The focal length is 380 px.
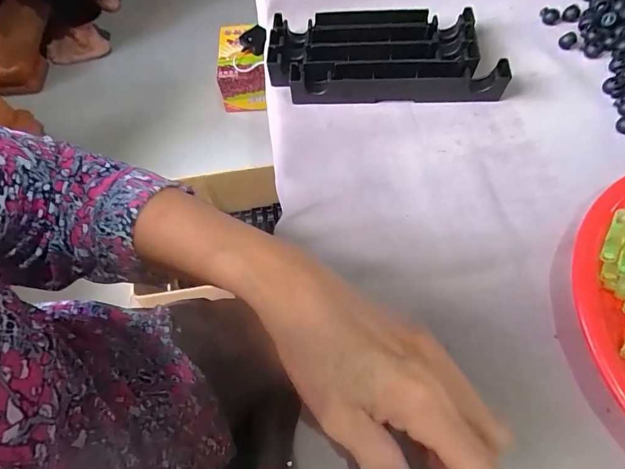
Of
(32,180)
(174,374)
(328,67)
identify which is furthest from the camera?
(328,67)

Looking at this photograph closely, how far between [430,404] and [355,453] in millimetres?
49

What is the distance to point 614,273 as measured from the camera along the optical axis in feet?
0.88

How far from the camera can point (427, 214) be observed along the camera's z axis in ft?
1.04

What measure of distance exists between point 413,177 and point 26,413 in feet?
0.99

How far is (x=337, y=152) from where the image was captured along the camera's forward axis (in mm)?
344

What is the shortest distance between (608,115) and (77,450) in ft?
1.57

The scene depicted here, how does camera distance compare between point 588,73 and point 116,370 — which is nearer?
point 116,370

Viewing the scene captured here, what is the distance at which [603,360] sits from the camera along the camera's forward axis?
0.844 feet

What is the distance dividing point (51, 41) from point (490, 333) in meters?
1.44

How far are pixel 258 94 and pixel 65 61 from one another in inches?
26.63

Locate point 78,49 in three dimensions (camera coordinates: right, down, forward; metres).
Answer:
(-0.707, -0.561, 1.159)

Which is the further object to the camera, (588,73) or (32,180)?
(588,73)

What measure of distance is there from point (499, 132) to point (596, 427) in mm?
241

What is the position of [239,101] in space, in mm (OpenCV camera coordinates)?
(-201, -369, 1062)

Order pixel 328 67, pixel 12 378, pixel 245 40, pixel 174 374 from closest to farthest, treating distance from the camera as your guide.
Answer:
pixel 12 378
pixel 174 374
pixel 328 67
pixel 245 40

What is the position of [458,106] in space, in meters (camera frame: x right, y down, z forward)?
(0.138, -0.121, 0.363)

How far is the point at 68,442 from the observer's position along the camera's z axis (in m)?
0.20

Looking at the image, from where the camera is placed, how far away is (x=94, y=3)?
1.09m

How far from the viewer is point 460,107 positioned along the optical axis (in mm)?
362

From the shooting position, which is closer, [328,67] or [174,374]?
[174,374]

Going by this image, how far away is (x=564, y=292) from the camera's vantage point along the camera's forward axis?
0.27 m

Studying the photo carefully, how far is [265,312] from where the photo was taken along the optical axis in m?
0.19
